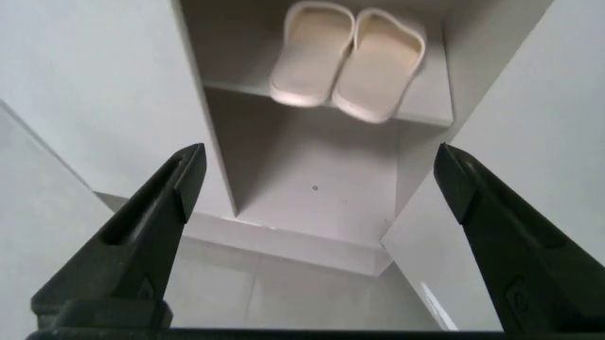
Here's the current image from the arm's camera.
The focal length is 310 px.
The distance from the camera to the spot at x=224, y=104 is 62.4 centimeters.
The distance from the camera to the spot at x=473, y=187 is 10.1 centimeters.
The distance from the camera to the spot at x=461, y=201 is 10.8 centimeters.
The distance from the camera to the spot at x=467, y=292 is 34.5 centimeters.
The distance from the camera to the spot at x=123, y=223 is 8.2 centimeters.
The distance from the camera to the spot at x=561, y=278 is 6.9 centimeters.
